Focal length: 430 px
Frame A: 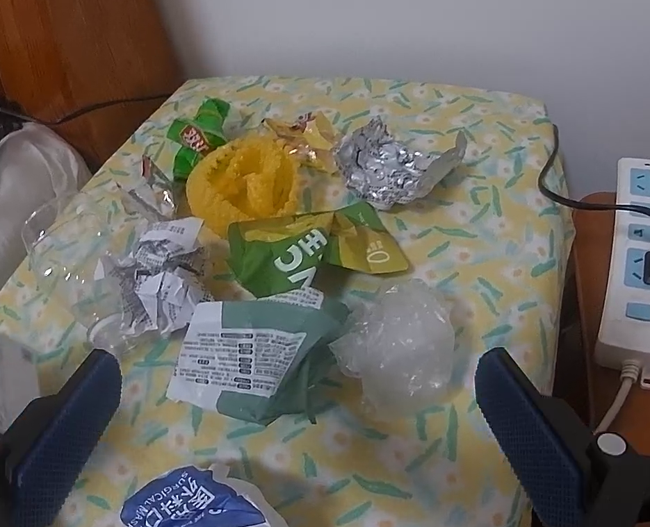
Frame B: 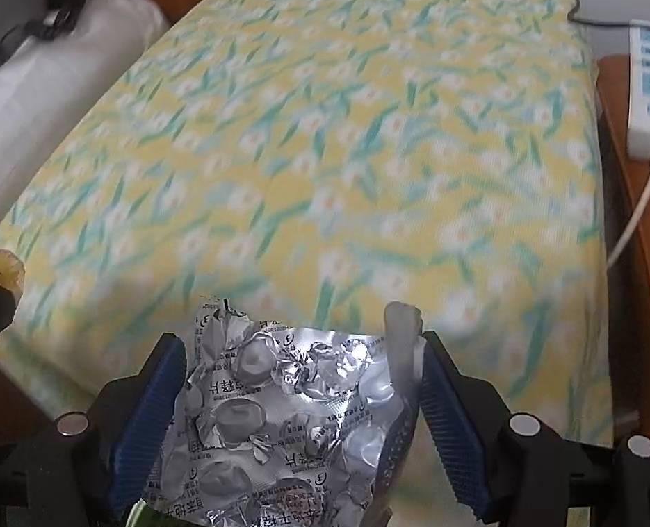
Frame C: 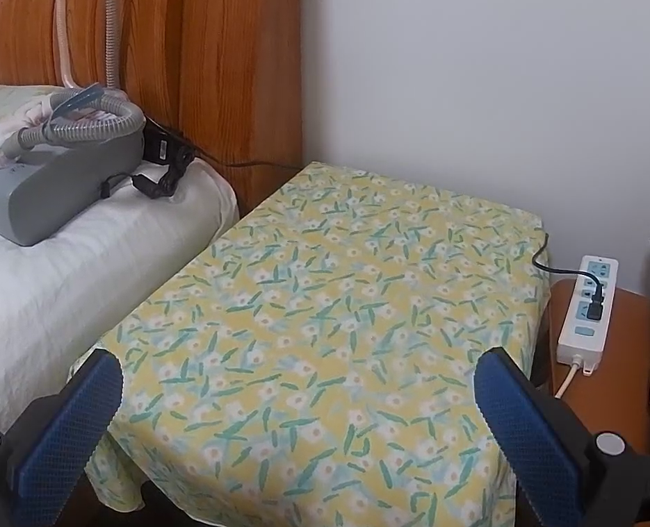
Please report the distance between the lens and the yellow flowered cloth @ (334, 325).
43.4 centimetres.
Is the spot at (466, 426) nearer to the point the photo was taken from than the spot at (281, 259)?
Yep.
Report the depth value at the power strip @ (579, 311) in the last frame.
46.3 centimetres.
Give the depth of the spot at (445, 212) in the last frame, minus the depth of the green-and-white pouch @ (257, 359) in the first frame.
40.8 centimetres.
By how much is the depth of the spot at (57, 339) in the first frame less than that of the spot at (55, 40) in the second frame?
6.6 centimetres.
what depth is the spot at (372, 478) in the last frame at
30.5 centimetres.
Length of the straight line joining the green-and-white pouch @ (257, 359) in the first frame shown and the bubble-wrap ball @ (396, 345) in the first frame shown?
6.2 centimetres.
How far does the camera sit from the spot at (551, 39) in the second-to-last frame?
28.3 centimetres.
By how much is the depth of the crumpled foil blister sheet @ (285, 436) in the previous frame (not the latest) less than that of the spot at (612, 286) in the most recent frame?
35.3 centimetres.
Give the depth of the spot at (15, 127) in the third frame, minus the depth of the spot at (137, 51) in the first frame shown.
10.5 centimetres.
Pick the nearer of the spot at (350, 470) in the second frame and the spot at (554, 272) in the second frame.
The spot at (350, 470) in the second frame.
